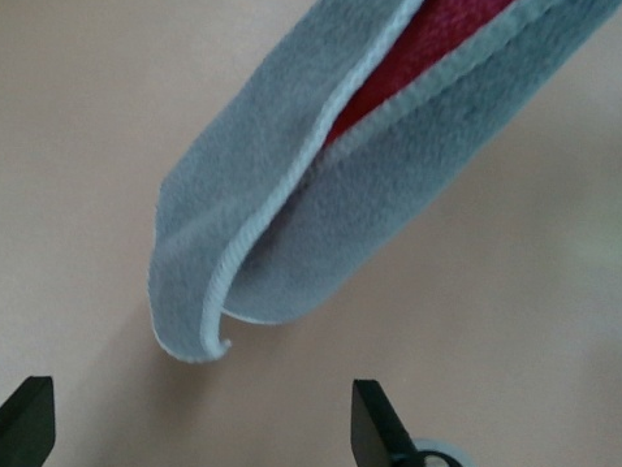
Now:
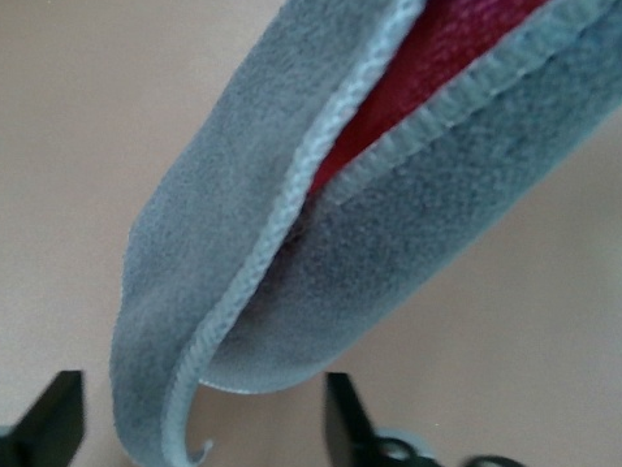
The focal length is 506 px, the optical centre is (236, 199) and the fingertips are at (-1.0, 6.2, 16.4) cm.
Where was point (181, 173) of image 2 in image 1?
[215, 135]
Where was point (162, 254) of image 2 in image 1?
[194, 200]
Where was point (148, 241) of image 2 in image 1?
[182, 190]
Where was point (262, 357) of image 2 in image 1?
[274, 281]
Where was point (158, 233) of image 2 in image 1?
[191, 184]
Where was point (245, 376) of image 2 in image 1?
[258, 301]
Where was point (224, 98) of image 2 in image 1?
[256, 75]
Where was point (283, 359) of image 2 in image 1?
[291, 283]
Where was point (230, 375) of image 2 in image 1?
[246, 300]
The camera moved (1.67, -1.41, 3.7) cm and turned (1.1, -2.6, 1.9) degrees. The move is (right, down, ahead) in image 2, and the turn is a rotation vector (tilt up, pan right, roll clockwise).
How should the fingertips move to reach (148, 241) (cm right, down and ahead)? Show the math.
Match in image 1: (182, 190)
Lens distortion: small
With the camera's turn undone = (182, 190) rotated by (-1.1, 2.6, -1.9) degrees = (205, 201)
Parallax in x = 205 − 148 = 57 px
Pixels from centre = 205 − 236 = -31 px
Depth = (focal length × move right − pixels from centre × move ahead) ÷ parallax = (506 × 1.67 − (-31) × 3.7) ÷ 57 = (845.02 − (-114.7)) ÷ 57 = 959.72 ÷ 57 = 16.8 cm
Right of the camera = (x − centre x) × depth ÷ focal length = (148 − 236) × 16.8 ÷ 506 = -2.9 cm
Down from the camera = (y − centre y) × depth ÷ focal length = (241 − 199) × 16.8 ÷ 506 = 1.4 cm
Offset = (right, down, depth) − fingertips = (-2.9, 1.4, 16.8) − (-1.0, 6.2, 16.4) = (-1.9, -4.8, 0.4) cm
Between the fingers? no
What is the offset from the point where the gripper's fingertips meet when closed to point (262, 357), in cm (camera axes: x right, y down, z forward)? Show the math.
Match in image 1: (274, 281)
Lens distortion: small
With the camera's turn undone = (274, 281) rotated by (-1.1, 2.6, -1.9) degrees = (300, 290)
Parallax in y = 290 − 357 = -67 px
Pixels from centre = 290 − 199 = 91 px
Depth = (focal length × move down − pixels from centre × move ahead) ÷ parallax = (506 × (-1.41) − 91 × 3.7) ÷ (-67) = (-713.46 − 336.7) ÷ (-67) = -1050.16 ÷ (-67) = 15.7 cm
Right of the camera = (x − centre x) × depth ÷ focal length = (262 − 236) × 15.7 ÷ 506 = 0.8 cm
Down from the camera = (y − centre y) × depth ÷ focal length = (357 − 199) × 15.7 ÷ 506 = 4.9 cm
Offset = (right, down, depth) − fingertips = (0.8, 4.9, 15.7) − (-1.0, 6.2, 16.4) = (1.8, -1.3, -0.7) cm
Between the fingers? maybe
